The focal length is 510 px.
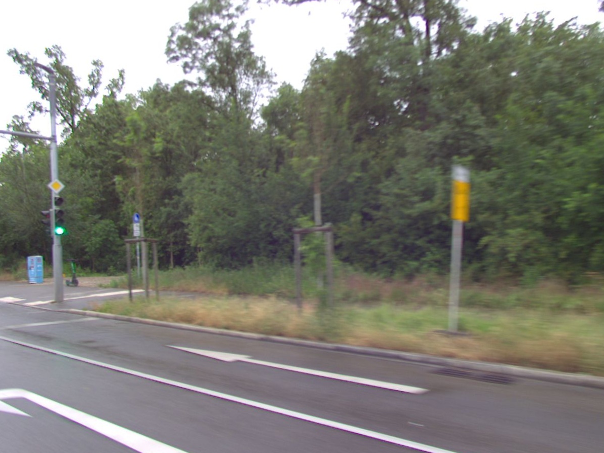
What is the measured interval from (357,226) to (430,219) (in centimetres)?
244

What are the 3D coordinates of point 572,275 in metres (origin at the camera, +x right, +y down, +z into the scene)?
(7.07, 1.27, 13.33)

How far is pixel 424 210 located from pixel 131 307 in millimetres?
8784

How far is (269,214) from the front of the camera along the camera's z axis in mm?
18408

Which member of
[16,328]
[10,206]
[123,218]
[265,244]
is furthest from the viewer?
[123,218]

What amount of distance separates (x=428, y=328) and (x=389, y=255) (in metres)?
7.98

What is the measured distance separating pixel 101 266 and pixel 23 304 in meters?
18.6

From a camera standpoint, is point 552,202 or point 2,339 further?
point 552,202

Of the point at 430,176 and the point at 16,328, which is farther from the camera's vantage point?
the point at 430,176

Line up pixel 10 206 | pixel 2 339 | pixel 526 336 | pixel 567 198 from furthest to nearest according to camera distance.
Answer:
pixel 10 206
pixel 567 198
pixel 2 339
pixel 526 336

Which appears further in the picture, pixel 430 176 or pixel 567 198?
pixel 430 176

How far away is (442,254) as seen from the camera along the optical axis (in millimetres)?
15288

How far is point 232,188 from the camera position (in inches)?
903

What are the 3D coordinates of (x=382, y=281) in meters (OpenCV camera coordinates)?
(2.26, 1.51, 14.22)

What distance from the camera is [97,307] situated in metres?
14.3

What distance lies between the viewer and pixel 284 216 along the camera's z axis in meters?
19.7

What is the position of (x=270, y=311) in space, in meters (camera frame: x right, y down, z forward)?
(-0.64, 1.66, 10.06)

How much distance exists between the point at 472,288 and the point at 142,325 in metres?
8.59

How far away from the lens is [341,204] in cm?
1980

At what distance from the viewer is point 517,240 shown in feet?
45.4

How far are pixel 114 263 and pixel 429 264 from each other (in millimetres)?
27297

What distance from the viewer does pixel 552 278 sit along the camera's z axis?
12.8 m

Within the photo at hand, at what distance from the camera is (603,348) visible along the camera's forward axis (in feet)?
21.4
